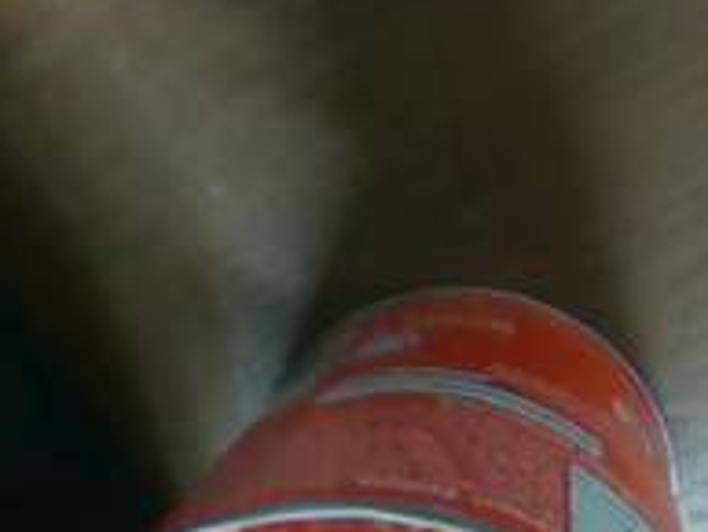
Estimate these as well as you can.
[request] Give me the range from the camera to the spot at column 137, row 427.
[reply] 20.0 centimeters
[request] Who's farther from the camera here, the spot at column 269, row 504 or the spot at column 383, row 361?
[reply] The spot at column 383, row 361
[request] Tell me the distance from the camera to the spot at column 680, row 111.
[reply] 17.8 centimeters
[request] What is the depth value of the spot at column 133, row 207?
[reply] 19.5 centimeters
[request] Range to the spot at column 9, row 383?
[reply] 18.7 centimeters
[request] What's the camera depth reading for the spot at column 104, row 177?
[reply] 19.5 centimeters
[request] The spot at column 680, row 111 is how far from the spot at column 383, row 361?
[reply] 6.6 centimeters
